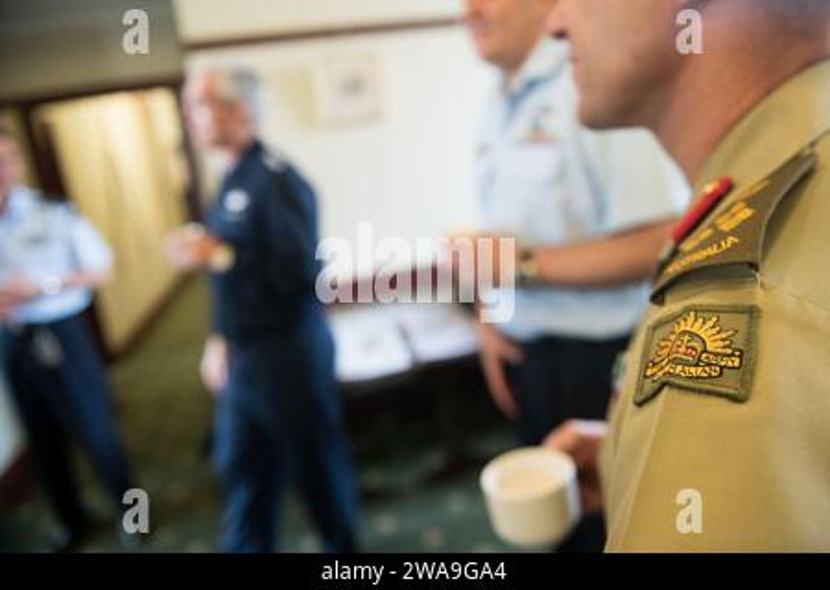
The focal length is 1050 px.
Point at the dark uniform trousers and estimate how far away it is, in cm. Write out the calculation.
Pixel: (284, 439)
Edge pixels: (275, 548), (284, 332)
Apparent size = √((284 - 275)² + (548 - 332)²) = 216 px
Physical size ≈ 69.0 cm
Distance = focal length · physical size / apparent size = 1050 · 69.0 / 216 = 335.4 cm
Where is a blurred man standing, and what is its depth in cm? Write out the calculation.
Pixel: (266, 329)
Edge pixels: (225, 70), (329, 550)
Apparent size = √((329 - 225)² + (550 - 70)²) = 491 px
Physical size ≈ 153.2 cm
Distance = focal length · physical size / apparent size = 1050 · 153.2 / 491 = 327.6 cm
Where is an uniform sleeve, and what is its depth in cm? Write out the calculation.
Pixel: (290, 235)
Edge pixels: (288, 168), (290, 295)
Apparent size = √((290 - 288)² + (295 - 168)²) = 127 px
Physical size ≈ 39.4 cm
Distance = focal length · physical size / apparent size = 1050 · 39.4 / 127 = 325.7 cm
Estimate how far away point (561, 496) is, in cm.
216.2
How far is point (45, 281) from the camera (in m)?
3.83
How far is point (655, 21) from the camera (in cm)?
183.8
